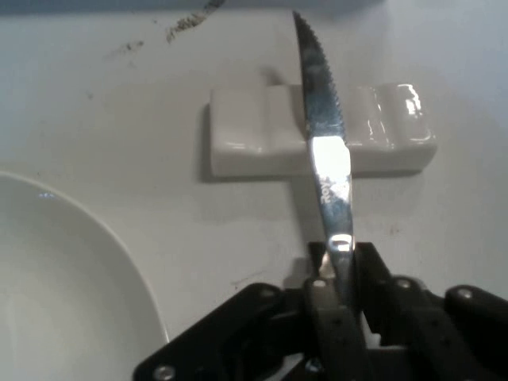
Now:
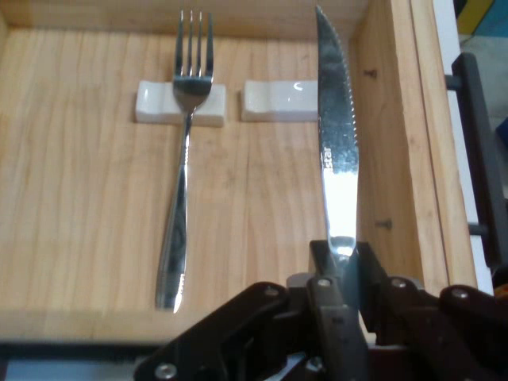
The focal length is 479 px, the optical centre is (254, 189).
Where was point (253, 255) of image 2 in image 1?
out of view
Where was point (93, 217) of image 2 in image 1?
out of view
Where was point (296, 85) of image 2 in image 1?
out of view
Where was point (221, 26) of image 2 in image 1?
out of view
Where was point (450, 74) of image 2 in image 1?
out of view
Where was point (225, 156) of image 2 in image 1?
out of view
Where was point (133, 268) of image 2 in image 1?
out of view
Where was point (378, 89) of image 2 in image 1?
out of view
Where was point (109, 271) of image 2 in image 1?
out of view
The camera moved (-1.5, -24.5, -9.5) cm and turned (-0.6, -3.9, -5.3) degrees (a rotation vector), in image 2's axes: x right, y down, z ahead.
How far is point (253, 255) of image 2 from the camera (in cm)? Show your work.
Same point in image 1: out of view, so can't triangulate
Estimated depth ≈ 36.8 cm
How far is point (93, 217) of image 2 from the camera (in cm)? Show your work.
Same point in image 1: out of view, so can't triangulate
Estimated depth ≈ 37.3 cm
